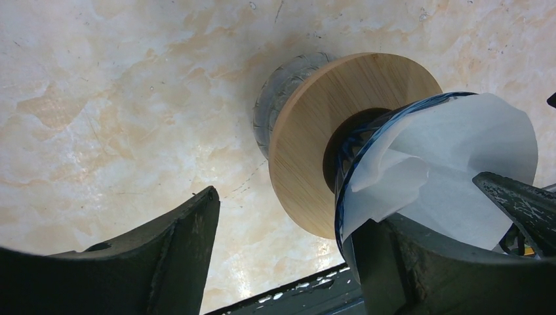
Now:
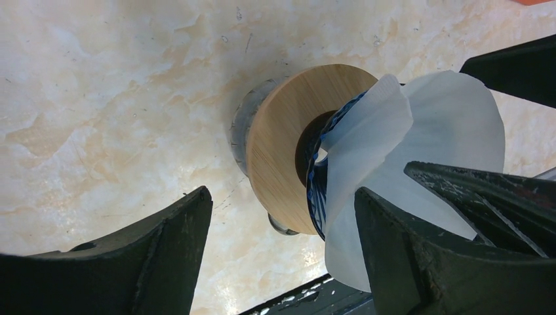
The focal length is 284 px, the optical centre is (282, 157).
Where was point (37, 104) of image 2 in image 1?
[48, 72]
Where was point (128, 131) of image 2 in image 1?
[144, 105]
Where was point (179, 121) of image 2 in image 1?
[199, 97]
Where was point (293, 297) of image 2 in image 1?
[307, 284]
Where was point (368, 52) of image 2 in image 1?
[412, 28]
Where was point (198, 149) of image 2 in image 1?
[219, 128]
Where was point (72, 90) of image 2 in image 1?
[85, 58]
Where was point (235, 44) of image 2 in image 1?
[264, 12]
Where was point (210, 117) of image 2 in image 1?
[232, 94]
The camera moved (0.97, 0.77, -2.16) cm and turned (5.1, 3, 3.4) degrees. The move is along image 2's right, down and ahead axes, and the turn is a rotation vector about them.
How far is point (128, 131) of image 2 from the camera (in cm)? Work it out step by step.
In image 1: (144, 105)
Lens distortion: small
With the camera's turn undone = (144, 105) rotated by (-5.1, -3, -3.4) degrees = (125, 139)
Disparity in y = 139 − 131 = 8 px, too small to triangulate
Estimated depth ≈ 24.1 cm
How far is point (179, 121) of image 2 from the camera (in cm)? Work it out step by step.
In image 1: (199, 97)
Lens distortion: small
With the camera's turn undone = (199, 97) rotated by (-5.1, -3, -3.4) degrees = (181, 128)
Disparity in y = 128 − 121 = 7 px, too small to triangulate
Estimated depth ≈ 25.4 cm
